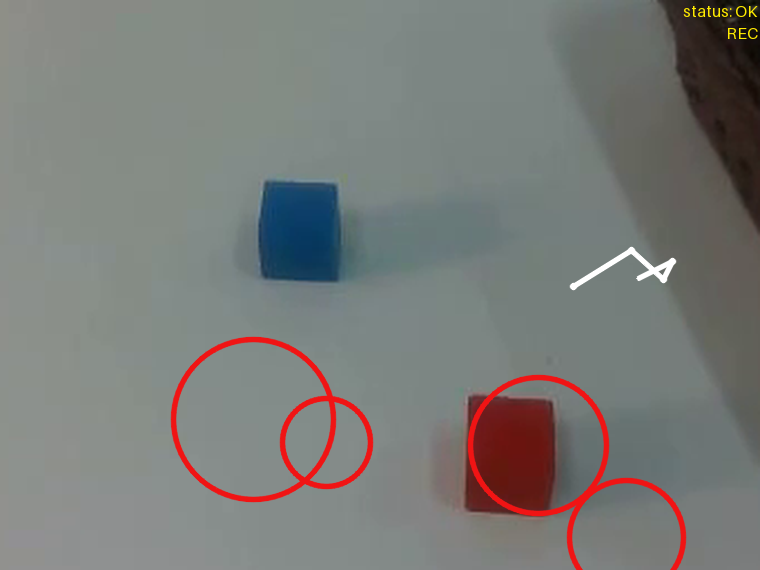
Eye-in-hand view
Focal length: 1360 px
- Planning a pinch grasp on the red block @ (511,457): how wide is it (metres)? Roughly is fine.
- 0.03 metres
